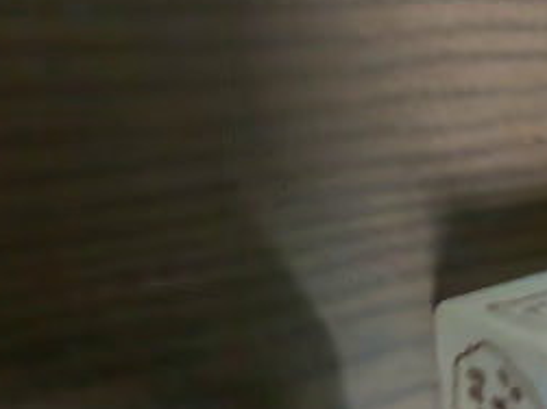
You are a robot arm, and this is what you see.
Along the camera's viewing axis, the spot at (x=308, y=18) is 9.8 centimeters out.
In this image, the depth of the spot at (x=487, y=253) is roughly 11.2 centimeters.
The spot at (x=136, y=333) lies at roughly 9.3 centimeters from the camera.
